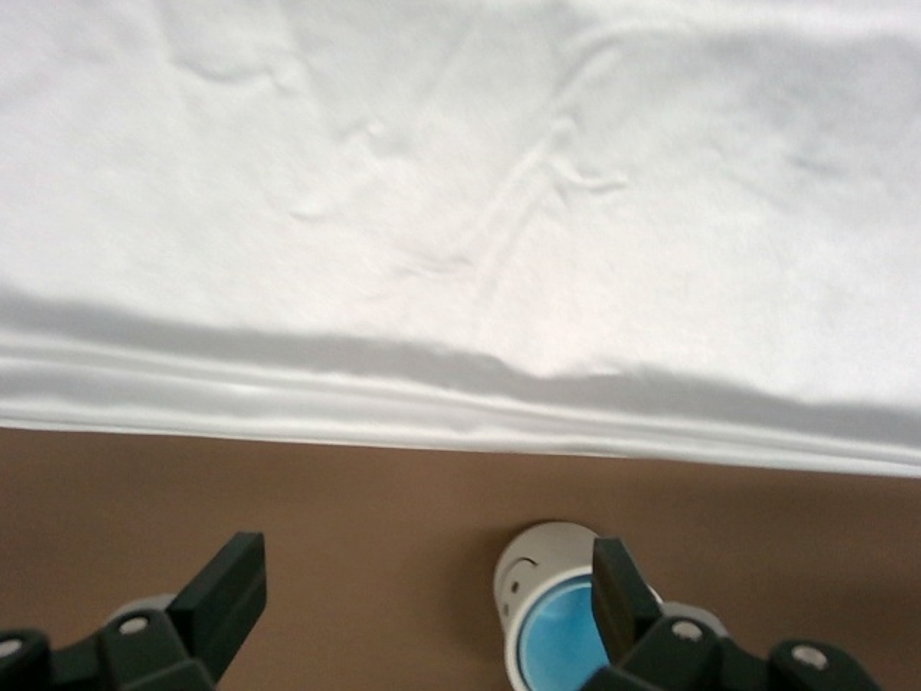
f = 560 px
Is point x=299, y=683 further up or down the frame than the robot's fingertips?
Point x=299, y=683 is further down in the frame.

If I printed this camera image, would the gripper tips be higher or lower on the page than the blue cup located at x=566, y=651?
In the camera image, the gripper tips appear higher than the blue cup located at x=566, y=651.

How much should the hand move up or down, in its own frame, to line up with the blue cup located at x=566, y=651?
It's 0.111 metres down in the gripper's frame.

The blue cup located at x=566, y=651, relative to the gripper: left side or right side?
I'm going with right.

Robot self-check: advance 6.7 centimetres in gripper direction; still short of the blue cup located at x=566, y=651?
Yes.

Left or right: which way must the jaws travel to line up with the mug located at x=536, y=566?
It's right for the mug located at x=536, y=566.

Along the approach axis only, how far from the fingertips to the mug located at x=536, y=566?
Looks like 0.162 metres.

